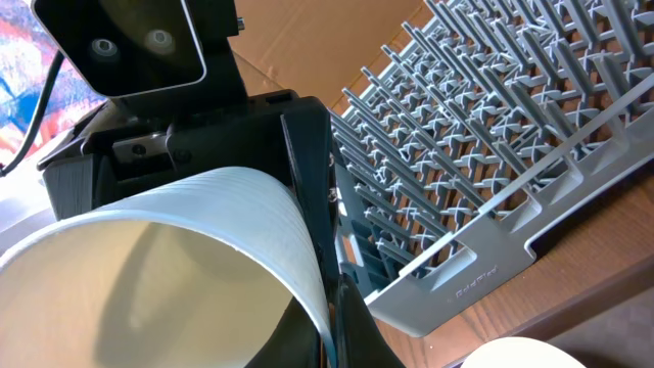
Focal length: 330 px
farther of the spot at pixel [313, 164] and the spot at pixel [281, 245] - the spot at pixel [313, 164]
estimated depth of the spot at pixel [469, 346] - 33.2 cm
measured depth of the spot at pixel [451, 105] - 47.5 cm
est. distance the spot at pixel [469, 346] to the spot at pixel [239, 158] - 31.4 cm
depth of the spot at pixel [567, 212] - 29.0 cm
